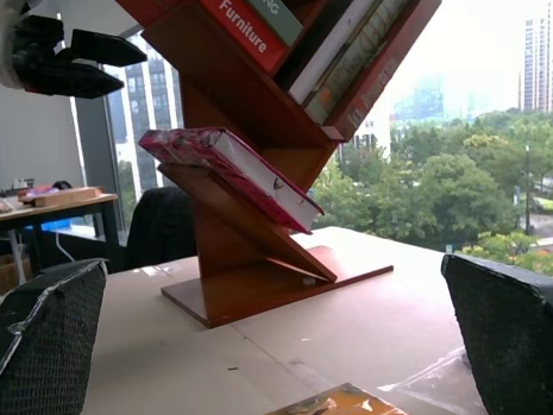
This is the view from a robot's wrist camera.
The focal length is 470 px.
Are the camera and the pink book seen at <231, 168> separated by more than 100 cm? (yes/no)
no
Are the camera and the spot at <495, 266> separated by more than 4 cm? (yes/no)
yes
Are the camera and the spot at <12, 376> separated by more than 4 cm? (yes/no)
yes
Are the camera and the spot at <218, 353> separated by more than 20 cm? (yes/no)
yes
